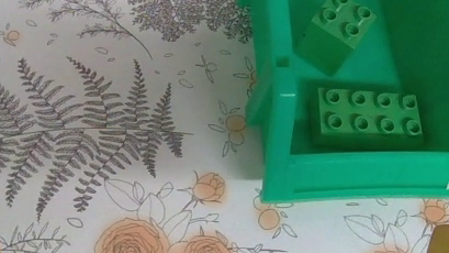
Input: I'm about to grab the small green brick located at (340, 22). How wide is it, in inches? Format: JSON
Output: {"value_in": 1.2}
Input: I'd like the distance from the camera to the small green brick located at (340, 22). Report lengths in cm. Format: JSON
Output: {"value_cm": 26.0}
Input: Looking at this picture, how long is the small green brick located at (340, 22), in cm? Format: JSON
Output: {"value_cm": 4.7}
